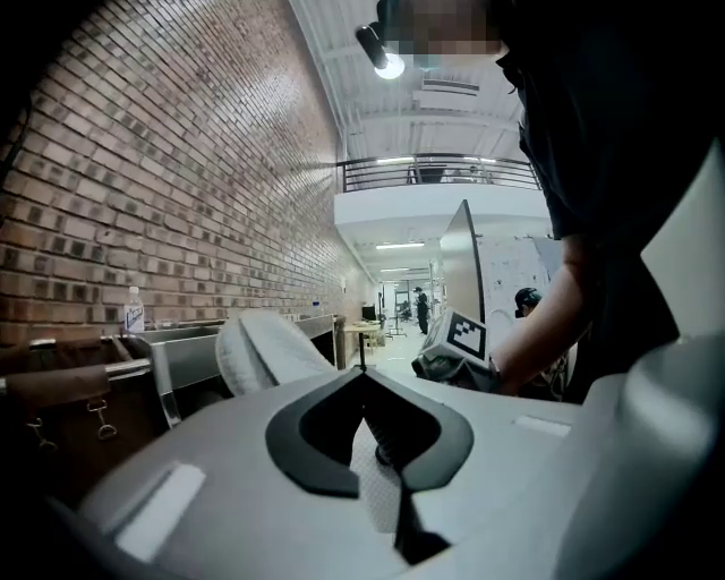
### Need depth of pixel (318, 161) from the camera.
213.5 cm

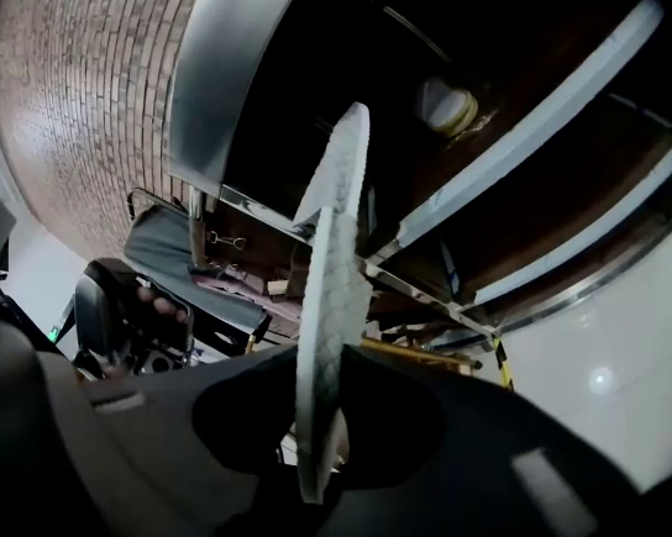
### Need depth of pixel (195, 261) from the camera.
32.4 cm

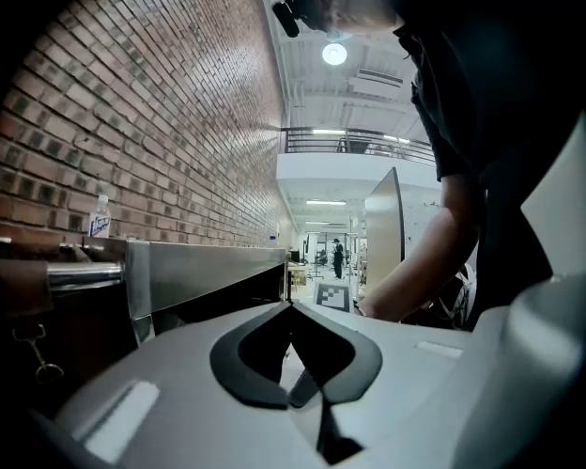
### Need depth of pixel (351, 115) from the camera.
354.3 cm

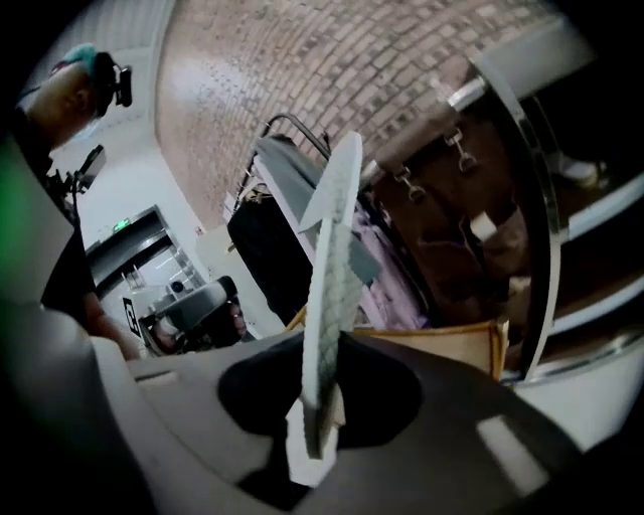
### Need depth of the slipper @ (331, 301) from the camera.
9.0 cm

